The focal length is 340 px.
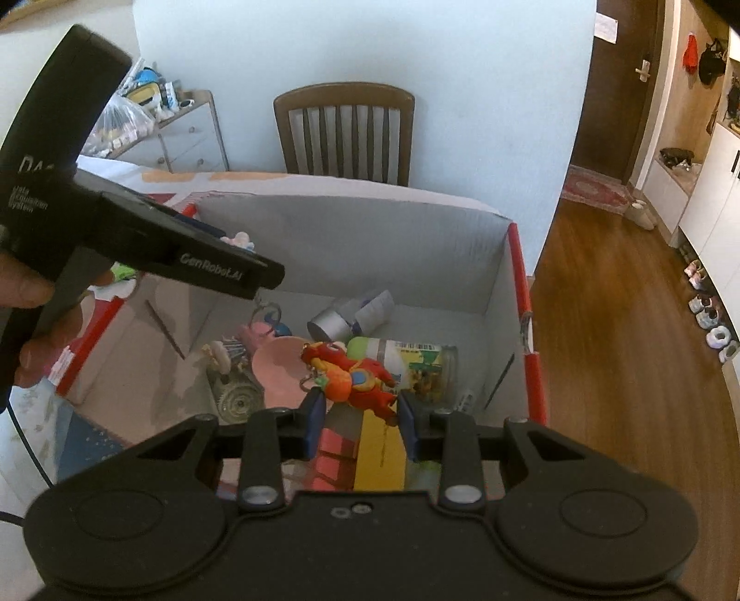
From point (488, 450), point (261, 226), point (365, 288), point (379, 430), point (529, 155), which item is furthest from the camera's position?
point (529, 155)

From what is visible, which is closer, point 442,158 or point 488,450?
point 488,450

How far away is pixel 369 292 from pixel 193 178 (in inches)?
18.38

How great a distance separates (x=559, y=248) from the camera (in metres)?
1.585

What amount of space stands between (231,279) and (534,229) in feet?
4.162

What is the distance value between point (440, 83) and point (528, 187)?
0.464 meters

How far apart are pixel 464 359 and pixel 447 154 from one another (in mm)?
967

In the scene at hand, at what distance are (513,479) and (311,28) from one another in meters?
1.211

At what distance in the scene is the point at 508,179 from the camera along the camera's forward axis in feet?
3.406

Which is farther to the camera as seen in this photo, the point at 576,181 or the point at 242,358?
the point at 576,181

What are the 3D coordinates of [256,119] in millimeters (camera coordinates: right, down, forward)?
(-396, -737, 1094)

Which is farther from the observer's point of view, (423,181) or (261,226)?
(423,181)

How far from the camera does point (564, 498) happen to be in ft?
0.164

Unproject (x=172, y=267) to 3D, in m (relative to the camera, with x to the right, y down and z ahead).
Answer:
(-0.075, -0.019, 0.121)

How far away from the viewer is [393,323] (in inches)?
12.40

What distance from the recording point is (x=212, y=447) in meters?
0.077

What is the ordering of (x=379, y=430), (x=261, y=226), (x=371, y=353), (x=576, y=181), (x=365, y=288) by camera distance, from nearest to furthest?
(x=379, y=430), (x=371, y=353), (x=261, y=226), (x=365, y=288), (x=576, y=181)

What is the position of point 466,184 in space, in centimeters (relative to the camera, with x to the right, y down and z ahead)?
(36.3, -45.9, 110.0)

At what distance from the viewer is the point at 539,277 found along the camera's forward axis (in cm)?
145.3

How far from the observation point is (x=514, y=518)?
47 mm

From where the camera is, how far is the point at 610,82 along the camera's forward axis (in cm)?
154.6

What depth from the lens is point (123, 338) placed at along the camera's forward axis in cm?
21.2

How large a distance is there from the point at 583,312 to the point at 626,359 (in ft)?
0.971
